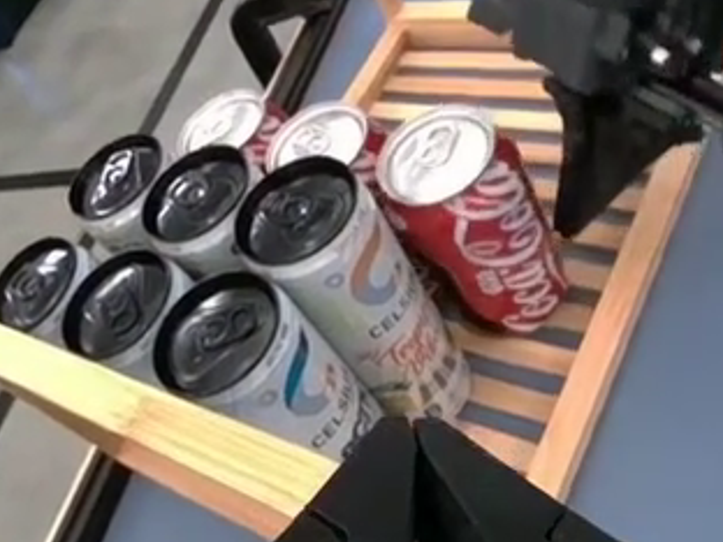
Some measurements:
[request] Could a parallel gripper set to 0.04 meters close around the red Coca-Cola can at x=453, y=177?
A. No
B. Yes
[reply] A. No
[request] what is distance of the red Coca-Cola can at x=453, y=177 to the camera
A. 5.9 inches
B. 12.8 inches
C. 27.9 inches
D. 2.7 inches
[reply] B. 12.8 inches
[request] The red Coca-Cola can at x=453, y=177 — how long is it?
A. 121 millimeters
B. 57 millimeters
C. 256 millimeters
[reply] A. 121 millimeters
